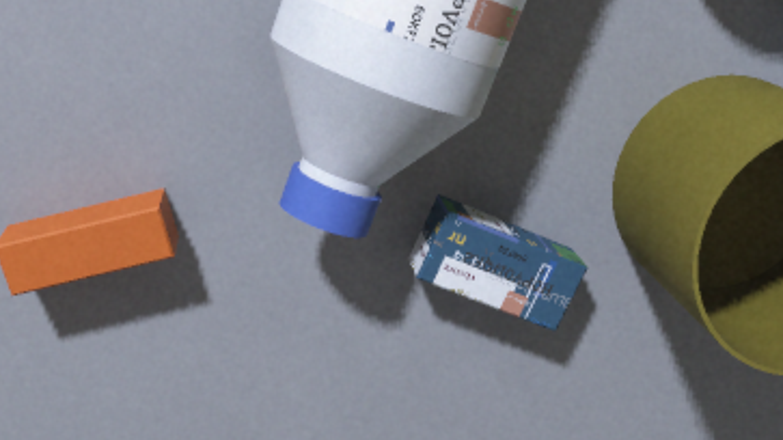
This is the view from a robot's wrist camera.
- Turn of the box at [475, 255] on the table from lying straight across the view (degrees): 24
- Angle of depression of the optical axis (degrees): 73
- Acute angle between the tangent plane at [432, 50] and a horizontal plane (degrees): 13
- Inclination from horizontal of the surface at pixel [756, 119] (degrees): 90
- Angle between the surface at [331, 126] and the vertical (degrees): 47
